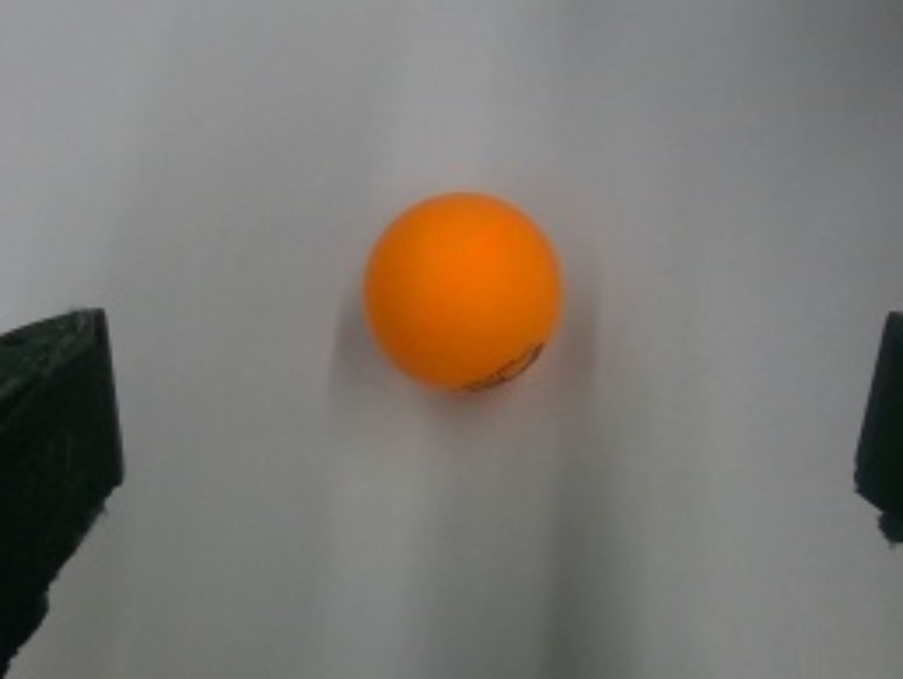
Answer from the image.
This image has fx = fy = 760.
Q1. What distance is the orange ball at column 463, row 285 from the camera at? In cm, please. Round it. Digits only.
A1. 13

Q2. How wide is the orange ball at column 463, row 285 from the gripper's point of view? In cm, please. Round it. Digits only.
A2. 4

